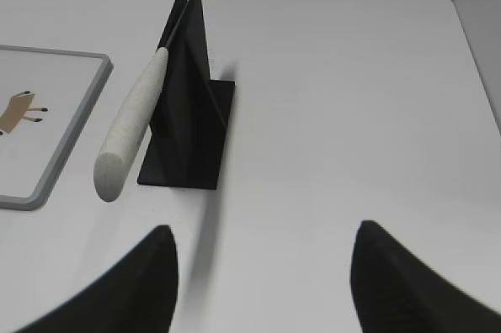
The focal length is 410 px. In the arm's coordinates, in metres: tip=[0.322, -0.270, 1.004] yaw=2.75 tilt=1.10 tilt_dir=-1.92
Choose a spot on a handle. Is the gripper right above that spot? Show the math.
Handle: at (124, 138)
Going straight down, the gripper lands: below the picture
Offset right in the picture ≈ -0.091 m
Offset up in the picture ≈ 0.120 m
Picture right, in the arm's axes = (cos(yaw), sin(yaw)) = (cos(2.75), sin(2.75)) = (-0.924, 0.382)
Picture up, in the arm's axes = (-sin(yaw), cos(yaw)) = (-0.382, -0.924)
Move = offset right × picture right + offset up × picture up = -0.091 × (-0.924, 0.382) + 0.120 × (-0.382, -0.924) = (0.038, -0.146) m
Target = tip + move = (0.322, -0.270) + (0.038, -0.146) = (0.360, -0.416) m
Length of the move = √(0.038² + (-0.146)²) = 0.151 m
Lined up (within 0.02 m)? 0.151 ≥ 0.02, so no
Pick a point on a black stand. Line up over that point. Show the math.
Black stand: at (189, 119)
Going straight down, the gripper lands: below the picture
Offset right in the picture ≈ -0.082 m
Offset up in the picture ≈ 0.235 m
Picture right, in the arm's axes = (cos(yaw), sin(yaw)) = (cos(2.75), sin(2.75)) = (-0.924, 0.382)
Picture up, in the arm's axes = (-sin(yaw), cos(yaw)) = (-0.382, -0.924)
Move = offset right × picture right + offset up × picture up = -0.082 × (-0.924, 0.382) + 0.235 × (-0.382, -0.924) = (-0.014, -0.248) m
Target = tip + move = (0.322, -0.270) + (-0.014, -0.248) = (0.308, -0.518) m
Length of the move = √((-0.014)² + (-0.248)²) = 0.248 m
Lined up before moving (within 0.02 m)? 0.248 ≥ 0.02, so no
